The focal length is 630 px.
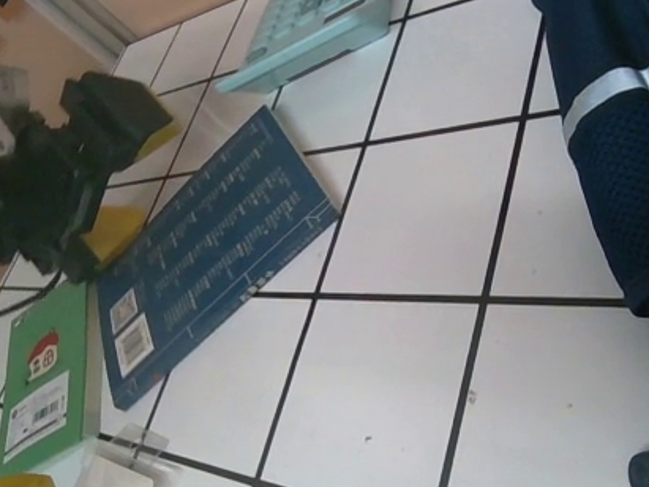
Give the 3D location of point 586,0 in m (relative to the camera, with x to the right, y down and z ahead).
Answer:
(0.104, -0.096, 0.245)

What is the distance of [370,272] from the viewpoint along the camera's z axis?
12.64 inches

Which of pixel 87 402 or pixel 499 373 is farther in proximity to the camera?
pixel 87 402

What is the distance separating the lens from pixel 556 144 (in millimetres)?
290

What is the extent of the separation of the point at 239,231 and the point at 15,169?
0.428ft

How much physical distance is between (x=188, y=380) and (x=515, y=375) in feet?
0.655

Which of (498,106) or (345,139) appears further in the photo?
(345,139)

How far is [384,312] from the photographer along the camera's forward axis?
30.3 cm

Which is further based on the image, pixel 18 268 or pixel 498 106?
pixel 18 268

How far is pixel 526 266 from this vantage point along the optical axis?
0.878ft

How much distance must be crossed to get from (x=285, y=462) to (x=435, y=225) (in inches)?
5.37

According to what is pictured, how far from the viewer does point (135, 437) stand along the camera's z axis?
0.371 meters

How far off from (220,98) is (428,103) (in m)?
0.217

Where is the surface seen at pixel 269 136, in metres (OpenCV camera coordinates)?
(-0.036, -0.070, 0.420)

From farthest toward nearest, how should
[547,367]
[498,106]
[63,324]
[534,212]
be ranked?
1. [63,324]
2. [498,106]
3. [534,212]
4. [547,367]

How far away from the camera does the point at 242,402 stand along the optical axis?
1.085ft

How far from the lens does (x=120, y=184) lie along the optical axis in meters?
0.550

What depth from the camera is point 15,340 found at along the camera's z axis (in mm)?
489

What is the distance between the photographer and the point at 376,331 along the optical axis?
0.300 m

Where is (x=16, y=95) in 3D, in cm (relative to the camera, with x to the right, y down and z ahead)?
(-20.0, -9.6, 41.7)

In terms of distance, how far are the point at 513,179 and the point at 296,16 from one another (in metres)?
0.236

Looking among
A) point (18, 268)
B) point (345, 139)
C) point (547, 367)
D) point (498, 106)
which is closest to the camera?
point (547, 367)

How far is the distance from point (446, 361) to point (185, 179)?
0.943 feet
